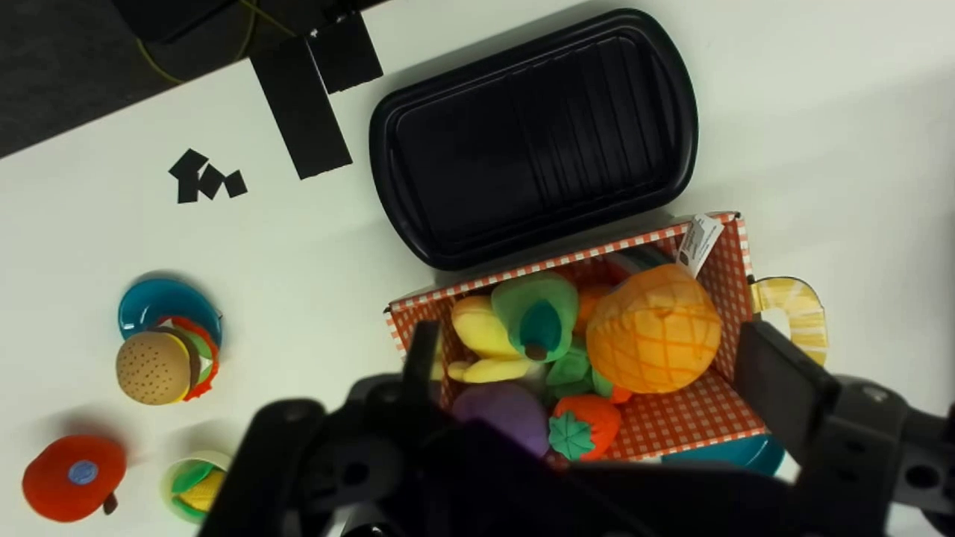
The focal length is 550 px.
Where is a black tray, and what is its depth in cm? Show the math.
Pixel: (535, 146)
Opposite edges: (382, 202), (691, 88)
Size in the image = √((691 − 382)² + (202 − 88)²) = 329 px
True size ≈ 25.9 cm
Depth = focal length × true size / size in the image = 550 × 25.9 / 329 = 43.3 cm
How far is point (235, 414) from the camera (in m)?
0.559
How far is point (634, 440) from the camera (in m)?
0.442
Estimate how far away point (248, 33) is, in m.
1.231
